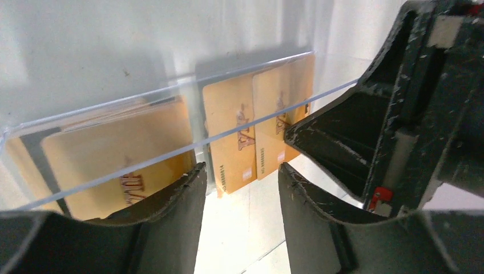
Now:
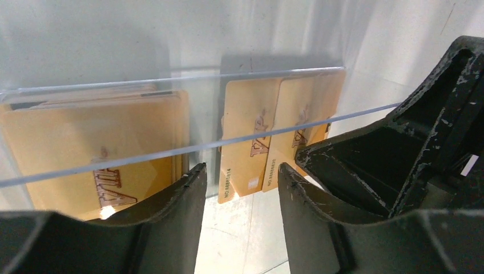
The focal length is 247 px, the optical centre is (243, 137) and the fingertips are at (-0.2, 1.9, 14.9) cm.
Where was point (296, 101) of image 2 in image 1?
[271, 91]
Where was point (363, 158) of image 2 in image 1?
[343, 125]
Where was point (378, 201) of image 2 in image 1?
[359, 161]
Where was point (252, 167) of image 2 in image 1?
[243, 160]
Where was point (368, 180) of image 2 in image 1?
[350, 144]
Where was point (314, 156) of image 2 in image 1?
[301, 132]
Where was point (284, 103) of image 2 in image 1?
[260, 94]
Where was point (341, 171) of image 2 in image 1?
[326, 141]
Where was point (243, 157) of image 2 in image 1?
[233, 151]
